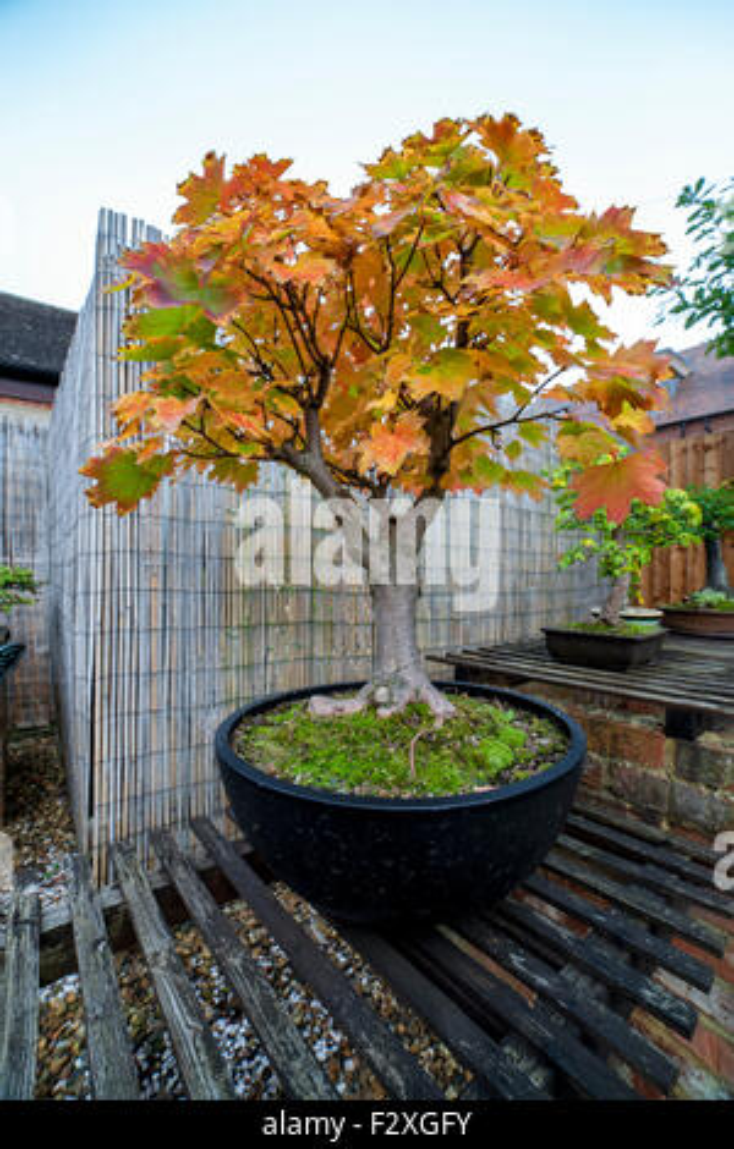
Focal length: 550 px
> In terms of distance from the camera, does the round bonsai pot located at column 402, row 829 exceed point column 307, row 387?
no
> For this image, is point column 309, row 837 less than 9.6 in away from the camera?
no
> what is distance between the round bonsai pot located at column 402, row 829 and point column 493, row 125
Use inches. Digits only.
28.2
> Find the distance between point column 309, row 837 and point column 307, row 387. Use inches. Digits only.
21.8
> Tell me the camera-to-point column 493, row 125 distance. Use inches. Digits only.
21.7
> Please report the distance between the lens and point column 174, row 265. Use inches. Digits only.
21.1
